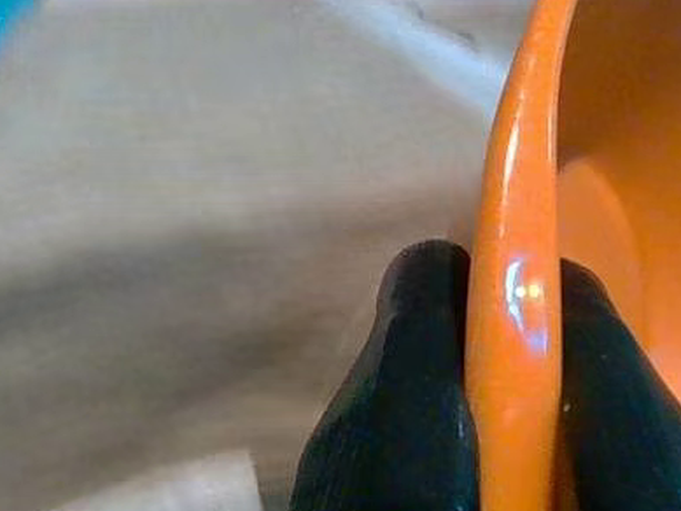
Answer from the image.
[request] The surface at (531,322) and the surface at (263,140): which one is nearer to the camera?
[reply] the surface at (531,322)
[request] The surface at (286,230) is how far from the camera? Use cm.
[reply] 20.0 cm
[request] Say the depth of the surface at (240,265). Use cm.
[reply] 20.1 cm
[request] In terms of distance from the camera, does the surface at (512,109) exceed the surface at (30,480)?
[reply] no
